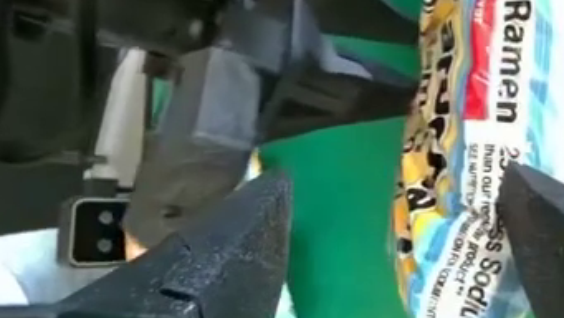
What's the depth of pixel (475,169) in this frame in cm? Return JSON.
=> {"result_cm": 11.8}
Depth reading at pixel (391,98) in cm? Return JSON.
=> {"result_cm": 19.7}
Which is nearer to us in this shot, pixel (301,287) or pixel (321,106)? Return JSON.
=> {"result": "pixel (321,106)"}
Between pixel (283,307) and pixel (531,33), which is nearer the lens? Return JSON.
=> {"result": "pixel (531,33)"}
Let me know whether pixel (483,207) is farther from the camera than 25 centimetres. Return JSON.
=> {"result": false}
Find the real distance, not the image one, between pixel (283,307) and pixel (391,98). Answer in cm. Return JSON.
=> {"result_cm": 12.1}
